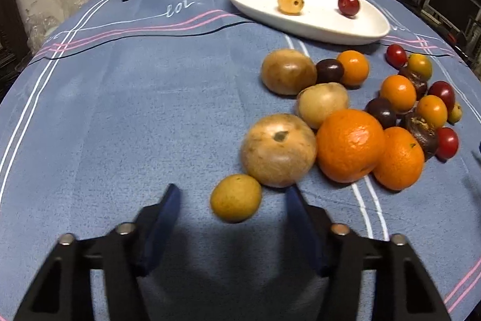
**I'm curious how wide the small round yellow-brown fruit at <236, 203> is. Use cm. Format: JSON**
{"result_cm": 2.4}

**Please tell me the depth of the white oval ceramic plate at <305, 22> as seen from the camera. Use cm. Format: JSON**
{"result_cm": 18.7}

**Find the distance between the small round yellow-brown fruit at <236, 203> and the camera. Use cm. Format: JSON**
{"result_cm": 10.0}

